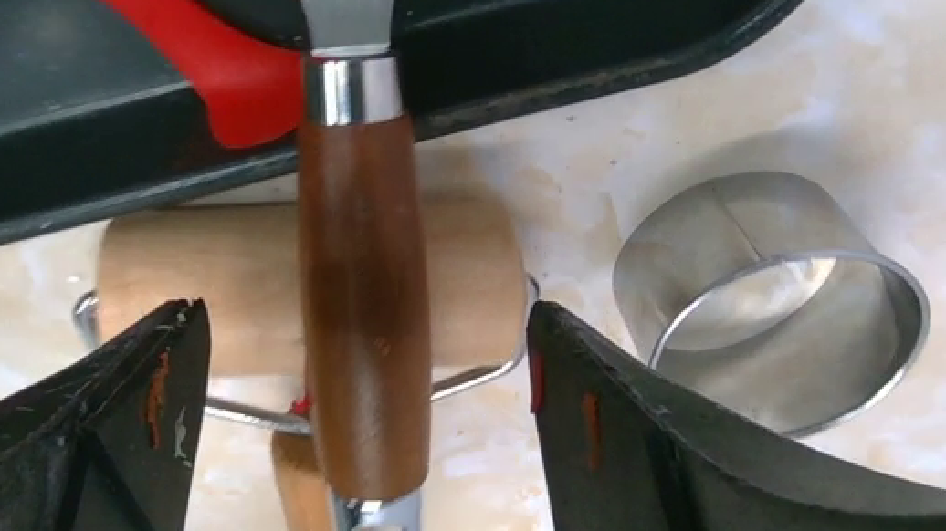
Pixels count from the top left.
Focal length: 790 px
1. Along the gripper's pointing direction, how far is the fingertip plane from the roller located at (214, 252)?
0.021 metres
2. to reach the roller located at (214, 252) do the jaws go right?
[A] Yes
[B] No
B
